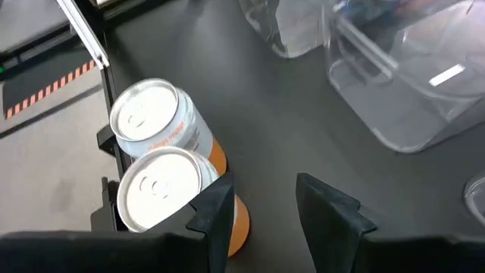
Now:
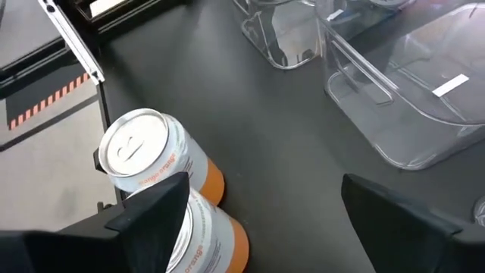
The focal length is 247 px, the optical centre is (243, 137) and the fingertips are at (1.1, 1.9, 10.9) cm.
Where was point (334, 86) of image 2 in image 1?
[335, 74]
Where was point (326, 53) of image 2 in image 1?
[328, 40]
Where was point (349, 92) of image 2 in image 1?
[351, 81]
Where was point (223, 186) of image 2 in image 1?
[226, 163]
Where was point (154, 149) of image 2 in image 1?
[164, 117]
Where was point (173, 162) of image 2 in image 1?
[182, 130]
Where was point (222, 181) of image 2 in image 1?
[224, 159]
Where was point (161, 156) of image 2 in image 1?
[170, 123]
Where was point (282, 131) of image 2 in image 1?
[283, 116]
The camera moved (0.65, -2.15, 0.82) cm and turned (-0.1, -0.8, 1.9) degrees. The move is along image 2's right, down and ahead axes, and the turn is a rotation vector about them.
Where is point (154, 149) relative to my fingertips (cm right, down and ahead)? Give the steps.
Same point in image 1: (164, 117)
Lens distortion: small
With the camera's turn undone = (164, 117) rotated by (0.1, 0.8, -1.9) degrees = (167, 119)
Shift in y = 119 − 149 = -30 px
Pixels from centre = 119 − 137 = -18 px
Depth = (focal length × move down − pixels from centre × move ahead) / shift = (247 × (-2.15) − (-18) × 0.82) / (-30) = (-531.05 − (-14.76)) / (-30) = -516.29 / (-30) = 17.2 cm
Right of the camera = (x − centre x) × depth / focal length = (154 − 243) × 17.2 / 247 = -6.2 cm
Down from the camera = (y − centre y) × depth / focal length = (149 − 137) × 17.2 / 247 = 0.8 cm
Offset = (right, down, depth) − fingertips = (-6.2, 0.8, 17.2) − (1.1, 1.9, 10.9) = (-7.3, -1.1, 6.3) cm
If I closed now, would that point be between the fingertips? no
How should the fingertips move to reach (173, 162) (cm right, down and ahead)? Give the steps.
Same point in image 1: (182, 130)
Lens distortion: small
With the camera's turn undone = (182, 130) rotated by (0.1, 0.8, -1.9) degrees = (185, 132)
Shift in y = 132 − 162 = -30 px
Pixels from centre = 132 − 137 = -5 px
Depth = (focal length × move down − pixels from centre × move ahead) / shift = (247 × (-2.15) − (-5) × 0.82) / (-30) = (-531.05 − (-4.1)) / (-30) = -526.95 / (-30) = 17.6 cm
Right of the camera = (x − centre x) × depth / focal length = (173 − 243) × 17.6 / 247 = -5.0 cm
Down from the camera = (y − centre y) × depth / focal length = (162 − 137) × 17.6 / 247 = 1.8 cm
Offset = (right, down, depth) − fingertips = (-5.0, 1.8, 17.6) − (1.1, 1.9, 10.9) = (-6.1, -0.1, 6.7) cm
If I closed now, would that point be between the fingertips? no
